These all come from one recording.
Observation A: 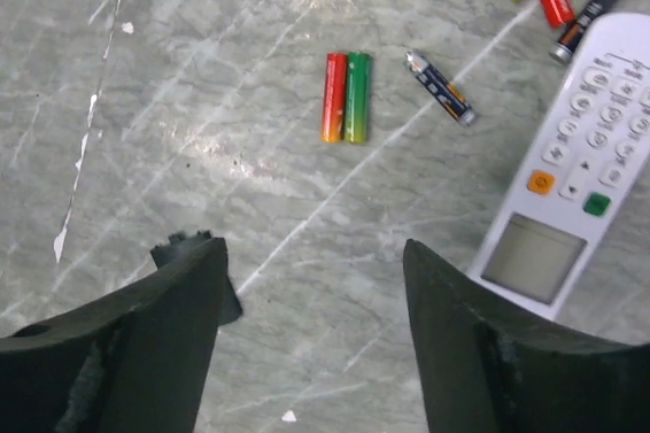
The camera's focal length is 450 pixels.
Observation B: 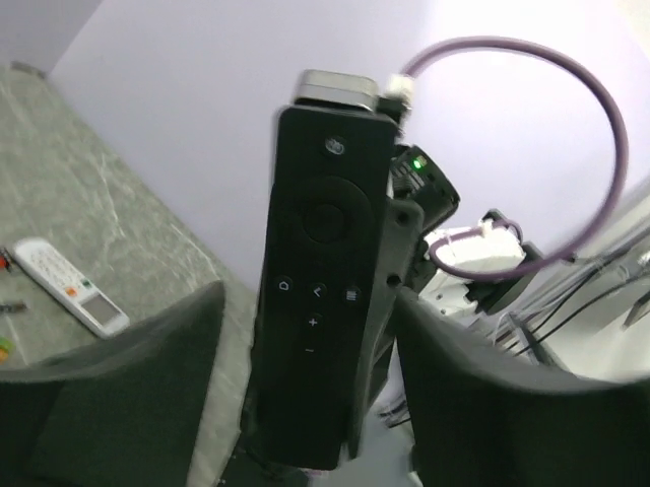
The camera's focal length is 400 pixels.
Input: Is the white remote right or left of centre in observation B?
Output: left
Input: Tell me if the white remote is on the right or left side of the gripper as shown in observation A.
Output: right
